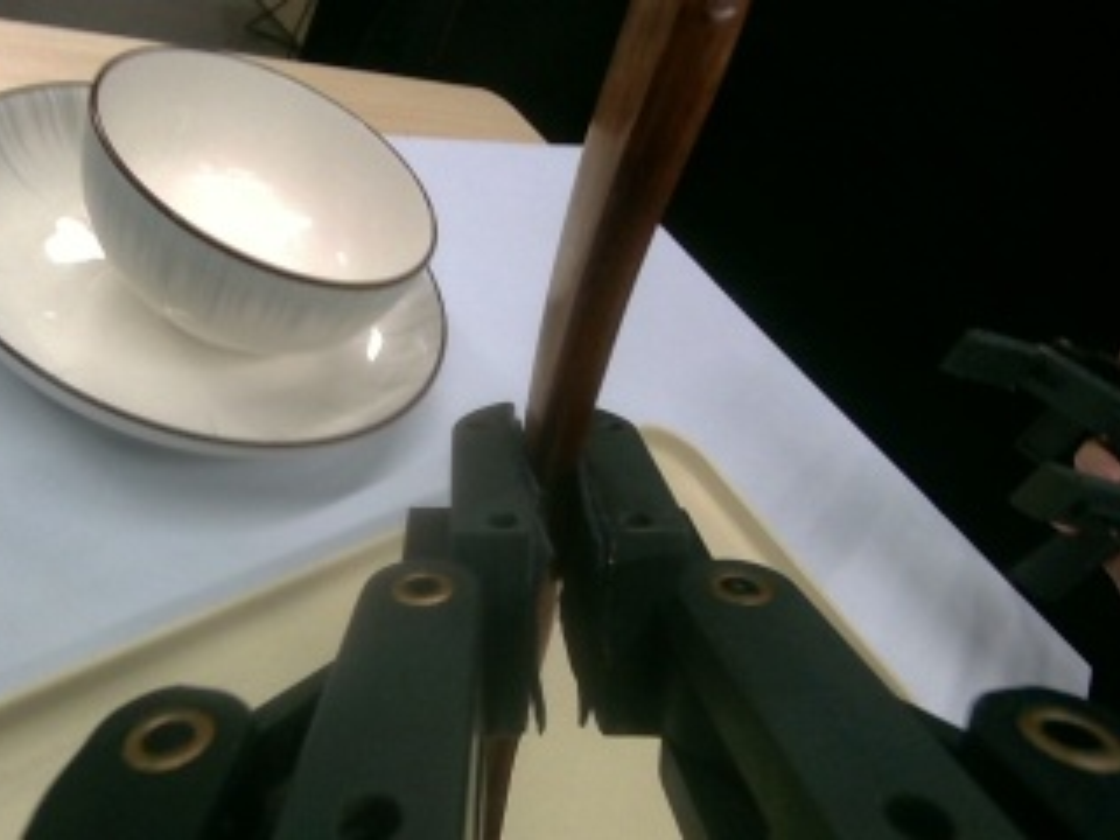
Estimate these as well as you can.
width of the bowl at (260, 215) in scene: 3.9 inches
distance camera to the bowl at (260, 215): 11.4 inches
